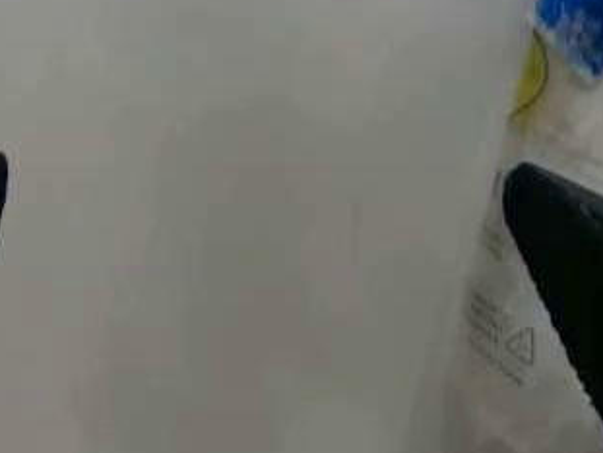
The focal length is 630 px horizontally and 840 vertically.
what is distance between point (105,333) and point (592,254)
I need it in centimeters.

Approximately 38 centimeters

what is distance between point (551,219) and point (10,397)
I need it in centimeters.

Approximately 41 centimeters

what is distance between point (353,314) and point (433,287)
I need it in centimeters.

Approximately 6 centimeters

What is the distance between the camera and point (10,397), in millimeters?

Approximately 427 millimeters

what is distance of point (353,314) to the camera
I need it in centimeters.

Approximately 47 centimeters

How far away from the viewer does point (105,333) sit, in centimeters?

Approximately 43 centimeters

